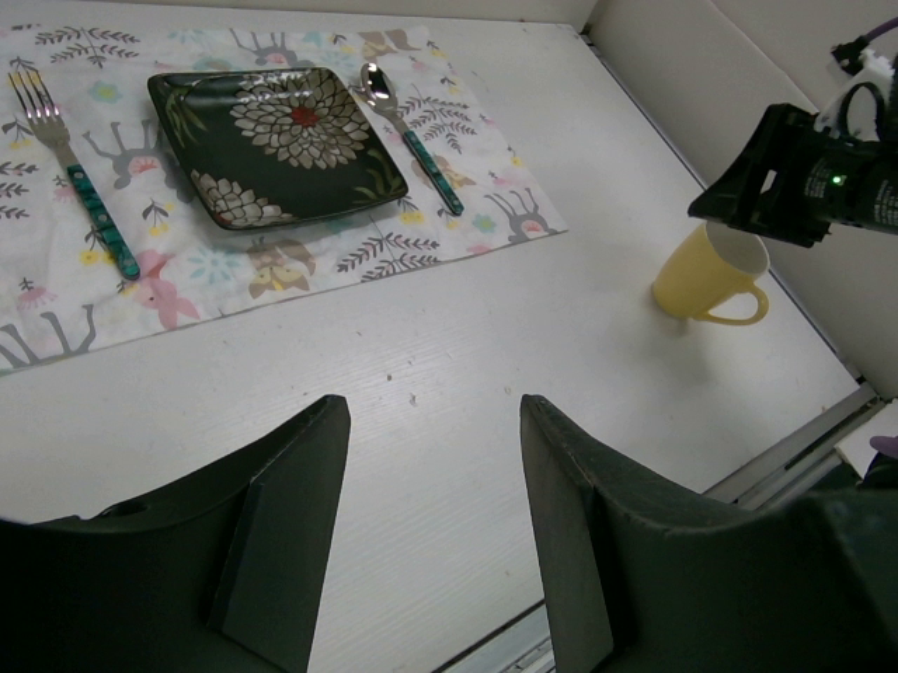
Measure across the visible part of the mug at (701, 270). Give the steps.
True span ≈ 9.3 cm
Edge pixels: (664, 266), (760, 278)
Apparent span = √((760 - 664)² + (278 - 266)²) = 97 px
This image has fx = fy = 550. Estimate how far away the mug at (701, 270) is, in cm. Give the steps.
Distance from the camera = focal length × true span / apparent span = 550 × 9.3 / 97 = 52.7 cm
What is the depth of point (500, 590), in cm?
40.4
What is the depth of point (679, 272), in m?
0.572
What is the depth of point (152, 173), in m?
0.468
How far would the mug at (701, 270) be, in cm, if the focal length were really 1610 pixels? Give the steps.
Distance from the camera = focal length × true span / apparent span = 1610 × 9.3 / 97 = 154.4 cm
